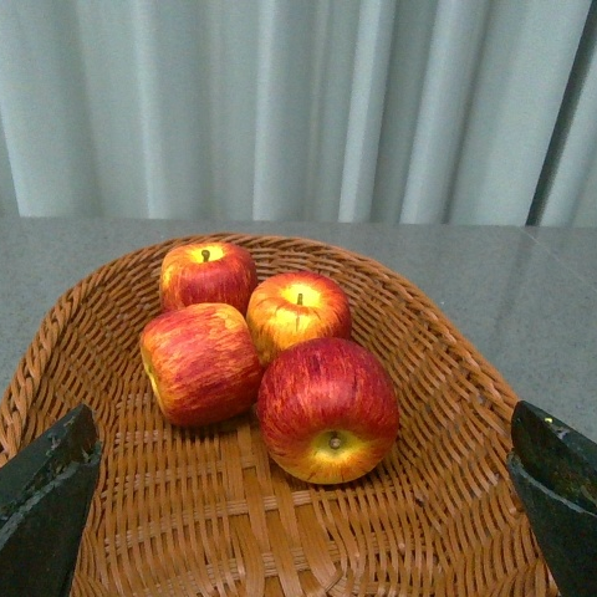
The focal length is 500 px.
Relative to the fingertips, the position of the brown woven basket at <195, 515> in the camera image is lower.
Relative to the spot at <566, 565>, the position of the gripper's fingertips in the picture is higher.
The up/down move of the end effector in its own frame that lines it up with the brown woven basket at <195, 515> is 14.1 cm down.
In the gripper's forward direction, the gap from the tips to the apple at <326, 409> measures 9.1 cm.
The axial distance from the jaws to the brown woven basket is 8.1 cm.
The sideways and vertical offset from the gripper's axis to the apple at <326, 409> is 2.6 cm to the right and 8.2 cm down.
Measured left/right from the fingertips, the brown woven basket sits 3.5 cm to the left.
